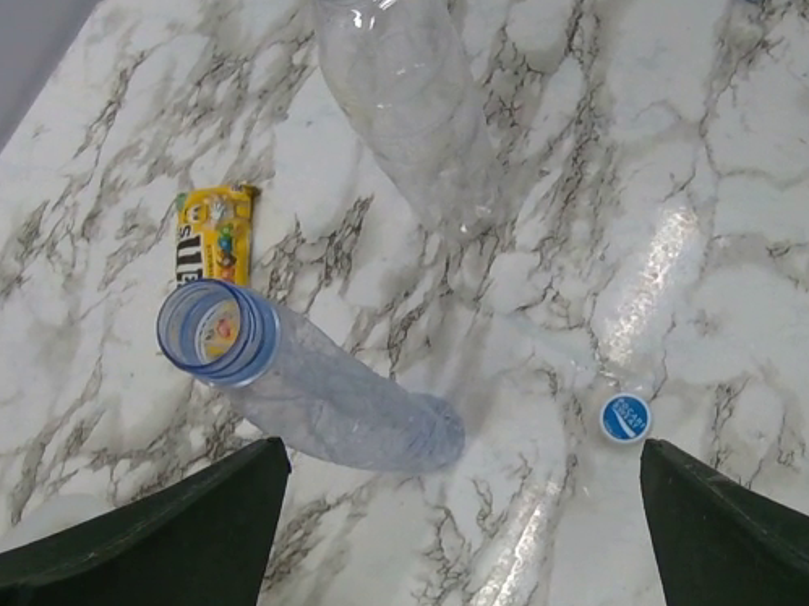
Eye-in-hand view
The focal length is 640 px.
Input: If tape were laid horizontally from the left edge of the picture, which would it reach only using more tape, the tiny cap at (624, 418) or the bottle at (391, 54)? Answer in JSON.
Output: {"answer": "the tiny cap"}
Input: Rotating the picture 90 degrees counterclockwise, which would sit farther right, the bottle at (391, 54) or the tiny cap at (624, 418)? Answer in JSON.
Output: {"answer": "the tiny cap"}
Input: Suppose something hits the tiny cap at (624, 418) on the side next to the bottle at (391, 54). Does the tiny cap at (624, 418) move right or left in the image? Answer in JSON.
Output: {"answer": "right"}
